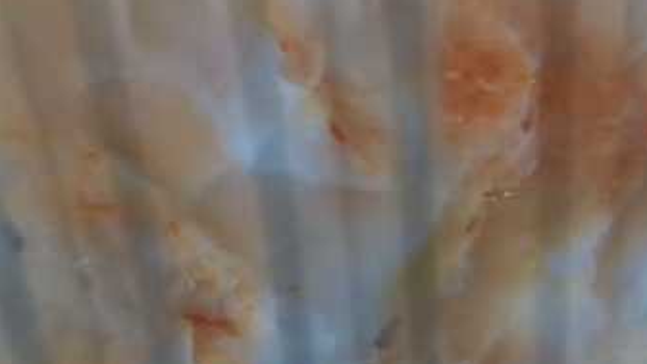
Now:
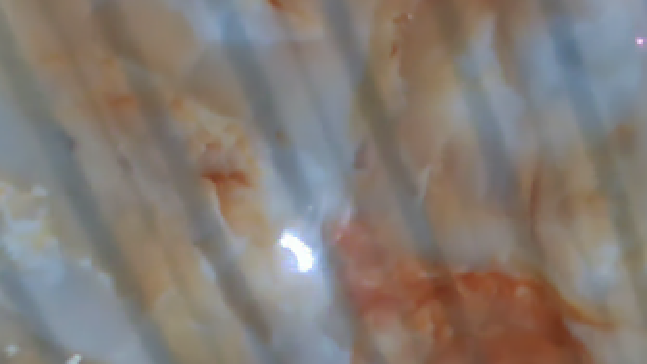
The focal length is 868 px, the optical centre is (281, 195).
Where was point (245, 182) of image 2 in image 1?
[233, 331]
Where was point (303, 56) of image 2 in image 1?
[353, 208]
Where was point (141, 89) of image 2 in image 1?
[129, 199]
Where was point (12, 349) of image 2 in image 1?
out of view
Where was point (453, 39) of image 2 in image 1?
[550, 231]
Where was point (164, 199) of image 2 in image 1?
[125, 330]
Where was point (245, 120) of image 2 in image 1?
[255, 264]
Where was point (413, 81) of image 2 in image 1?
[481, 267]
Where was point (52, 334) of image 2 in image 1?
out of view
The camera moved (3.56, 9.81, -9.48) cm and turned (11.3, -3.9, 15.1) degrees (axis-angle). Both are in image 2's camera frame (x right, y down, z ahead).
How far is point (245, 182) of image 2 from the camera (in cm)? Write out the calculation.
In image 1: (233, 331)
Lens distortion: small
With the camera's turn undone = (233, 331) rotated by (-11.3, 3.9, -15.1) degrees = (353, 513)
Shift in y = 513 - 182 = 331 px
Pixels from centre = 513 - 195 = 318 px
Depth = (focal length * move down - pixels from centre * move ahead) / shift = (868 * 9.81 - 318 * (-9.48)) / 331 = (8515.08 - (-3014.64)) / 331 = 11529.72 / 331 = 34.8 cm
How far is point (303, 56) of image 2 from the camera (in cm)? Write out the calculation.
In image 1: (353, 208)
Lens distortion: small
With the camera's turn undone = (353, 208) rotated by (-11.3, 3.9, -15.1) degrees = (438, 353)
Shift in y = 353 - 56 = 297 px
Pixels from centre = 353 - 195 = 158 px
Depth = (focal length * move down - pixels from centre * move ahead) / shift = (868 * 9.81 - 158 * (-9.48)) / 297 = (8515.08 - (-1497.84)) / 297 = 10012.92 / 297 = 33.7 cm
